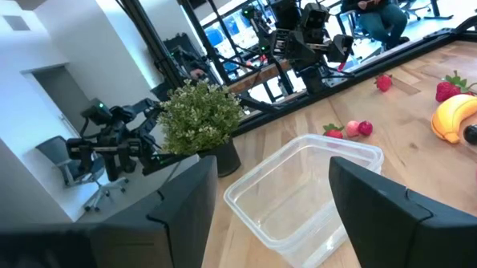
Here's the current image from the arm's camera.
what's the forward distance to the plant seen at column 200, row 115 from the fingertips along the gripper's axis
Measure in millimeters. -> roughly 379 mm
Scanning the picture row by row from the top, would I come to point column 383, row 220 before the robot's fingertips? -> no
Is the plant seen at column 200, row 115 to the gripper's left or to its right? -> left
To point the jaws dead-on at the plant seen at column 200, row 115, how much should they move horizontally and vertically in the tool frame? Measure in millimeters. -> left by 116 mm / down by 110 mm
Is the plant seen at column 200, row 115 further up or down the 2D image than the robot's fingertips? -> up
